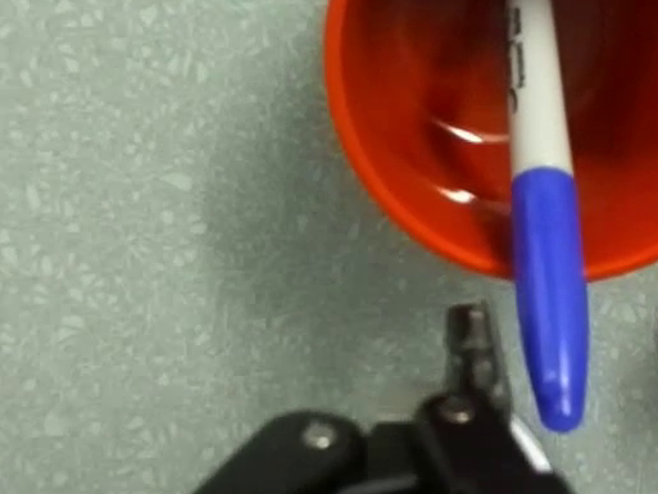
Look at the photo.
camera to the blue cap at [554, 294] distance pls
approx. 166 mm
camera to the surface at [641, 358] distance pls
approx. 281 mm
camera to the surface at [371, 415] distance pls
approx. 286 mm
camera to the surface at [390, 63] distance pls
approx. 231 mm
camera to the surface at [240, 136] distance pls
approx. 262 mm
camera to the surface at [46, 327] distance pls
approx. 279 mm
